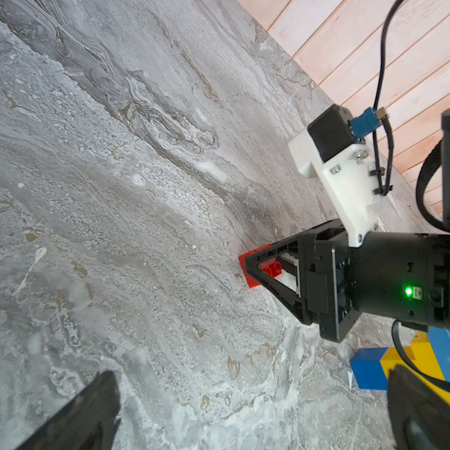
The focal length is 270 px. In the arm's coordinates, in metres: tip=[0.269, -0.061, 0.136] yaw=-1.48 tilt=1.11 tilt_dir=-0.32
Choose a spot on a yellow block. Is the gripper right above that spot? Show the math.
Yellow block: at (418, 351)
Where the gripper would land: (136, 379)
Gap right in the picture ≈ 0.243 m
Gap up in the picture ≈ 0.023 m
Picture right, in the arm's axes = (cos(yaw), sin(yaw)) = (cos(-1.48), sin(-1.48)) = (0.091, -0.996)
Picture up, in the arm's axes = (-sin(yaw), cos(yaw)) = (0.996, 0.091)
Move = gap right × picture right + gap up × picture up = 0.243 × (0.091, -0.996) + 0.023 × (0.996, 0.091) = (0.045, -0.240) m
New position = tip + move = (0.269, -0.061) + (0.045, -0.240) = (0.314, -0.301) m
Distance to move = √(0.045² + (-0.240)²) = 0.244 m
Lined up (within 0.02 m)? 0.244 ≥ 0.02, so no
